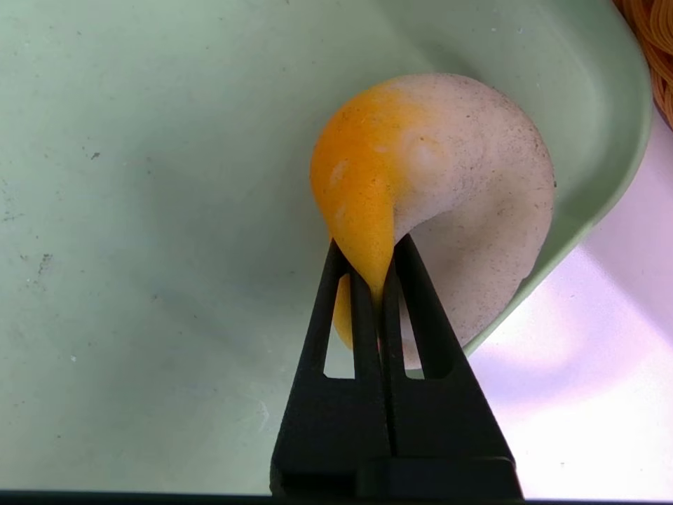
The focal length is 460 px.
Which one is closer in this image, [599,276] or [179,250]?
[179,250]

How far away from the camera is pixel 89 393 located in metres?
0.132

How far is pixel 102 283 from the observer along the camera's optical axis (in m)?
0.124

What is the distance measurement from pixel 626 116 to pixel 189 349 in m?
0.148

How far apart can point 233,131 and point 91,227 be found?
0.151 feet

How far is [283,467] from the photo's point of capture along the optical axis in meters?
0.080

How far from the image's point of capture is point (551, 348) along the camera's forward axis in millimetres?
163

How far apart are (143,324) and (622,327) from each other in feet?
0.538

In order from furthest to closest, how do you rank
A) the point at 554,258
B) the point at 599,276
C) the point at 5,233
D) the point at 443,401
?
the point at 599,276
the point at 554,258
the point at 5,233
the point at 443,401

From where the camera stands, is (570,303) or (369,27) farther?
(570,303)

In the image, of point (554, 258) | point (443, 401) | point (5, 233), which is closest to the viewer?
point (443, 401)

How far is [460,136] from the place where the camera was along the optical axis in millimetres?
134

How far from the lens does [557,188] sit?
0.145 metres

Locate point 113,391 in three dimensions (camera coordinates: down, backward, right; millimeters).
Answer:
(41, -133, -66)

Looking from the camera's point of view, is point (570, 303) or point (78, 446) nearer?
point (78, 446)

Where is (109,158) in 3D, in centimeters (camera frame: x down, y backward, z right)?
(-2.4, -11.6, -5.9)

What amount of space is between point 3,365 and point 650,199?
208mm

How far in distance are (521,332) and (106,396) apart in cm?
13.6

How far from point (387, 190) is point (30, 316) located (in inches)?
4.12

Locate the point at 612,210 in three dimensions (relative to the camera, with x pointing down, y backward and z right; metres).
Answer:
(-0.014, -0.153, 0.092)

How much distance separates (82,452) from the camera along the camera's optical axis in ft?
0.445

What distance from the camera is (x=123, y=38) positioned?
0.110 m

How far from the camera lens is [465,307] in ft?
0.523
